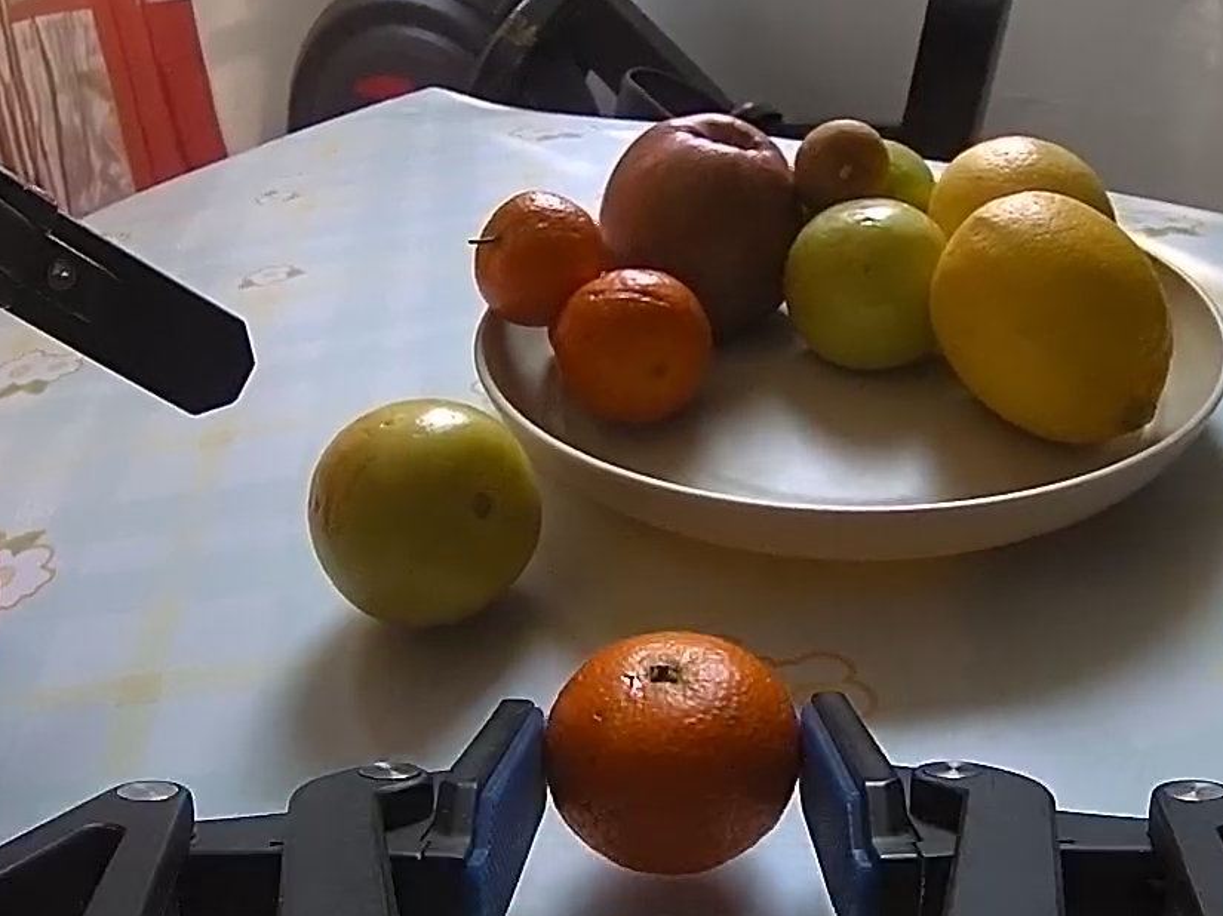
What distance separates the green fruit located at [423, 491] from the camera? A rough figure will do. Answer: 20 centimetres.
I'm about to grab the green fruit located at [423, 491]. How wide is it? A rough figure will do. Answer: 5 centimetres.
